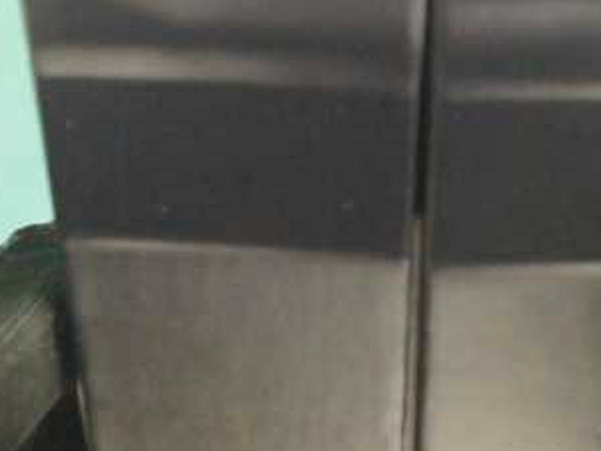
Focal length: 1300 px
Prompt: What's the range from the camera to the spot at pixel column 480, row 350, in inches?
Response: Depth: 4.4 inches.

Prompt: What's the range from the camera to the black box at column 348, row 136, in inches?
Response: Depth: 3.9 inches.

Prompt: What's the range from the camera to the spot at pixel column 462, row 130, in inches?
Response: Depth: 3.9 inches.

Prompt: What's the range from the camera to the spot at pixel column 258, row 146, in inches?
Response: Depth: 4.0 inches.

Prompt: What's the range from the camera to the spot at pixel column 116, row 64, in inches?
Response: Depth: 3.8 inches.

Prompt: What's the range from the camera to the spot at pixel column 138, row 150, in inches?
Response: Depth: 4.0 inches.

